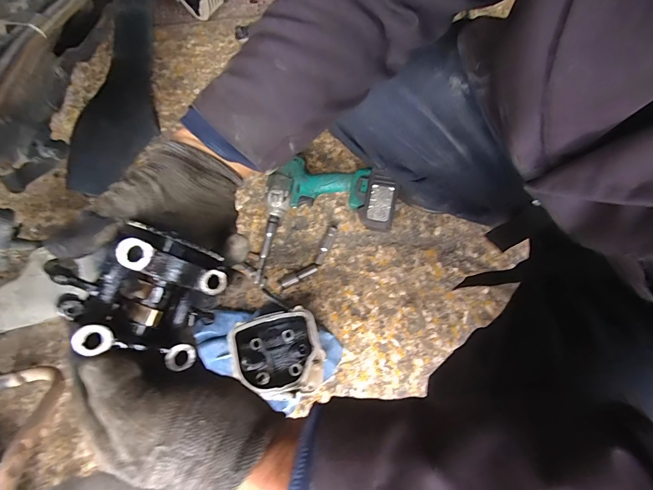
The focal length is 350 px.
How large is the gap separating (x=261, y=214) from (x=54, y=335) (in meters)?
0.44

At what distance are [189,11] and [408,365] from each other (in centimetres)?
96.7

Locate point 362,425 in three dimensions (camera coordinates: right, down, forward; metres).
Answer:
(0.021, 0.105, 0.205)

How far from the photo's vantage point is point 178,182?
0.25 metres

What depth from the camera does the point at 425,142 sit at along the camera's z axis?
0.39 m

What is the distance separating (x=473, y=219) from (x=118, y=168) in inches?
27.58

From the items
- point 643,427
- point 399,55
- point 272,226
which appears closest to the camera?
point 643,427

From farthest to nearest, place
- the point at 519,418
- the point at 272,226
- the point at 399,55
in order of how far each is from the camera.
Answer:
the point at 272,226, the point at 399,55, the point at 519,418

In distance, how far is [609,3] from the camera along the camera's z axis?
5.56 inches

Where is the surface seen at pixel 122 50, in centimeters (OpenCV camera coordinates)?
(-47.6, -45.4, 82.0)

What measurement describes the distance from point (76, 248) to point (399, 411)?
0.22m

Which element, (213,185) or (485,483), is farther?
(213,185)

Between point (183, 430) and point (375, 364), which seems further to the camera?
point (375, 364)

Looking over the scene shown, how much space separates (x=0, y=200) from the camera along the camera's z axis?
736 millimetres

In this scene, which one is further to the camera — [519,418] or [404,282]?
[404,282]

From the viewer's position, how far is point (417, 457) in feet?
0.61

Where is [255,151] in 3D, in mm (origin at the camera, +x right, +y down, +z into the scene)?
(-57, -76, 284)

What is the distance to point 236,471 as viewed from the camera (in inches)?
7.19

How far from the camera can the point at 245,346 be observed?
0.57 metres

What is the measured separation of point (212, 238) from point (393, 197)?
1.296 ft

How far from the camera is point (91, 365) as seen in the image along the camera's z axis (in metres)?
0.20

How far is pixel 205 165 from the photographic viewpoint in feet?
0.91

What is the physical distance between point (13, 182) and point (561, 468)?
64.2 centimetres
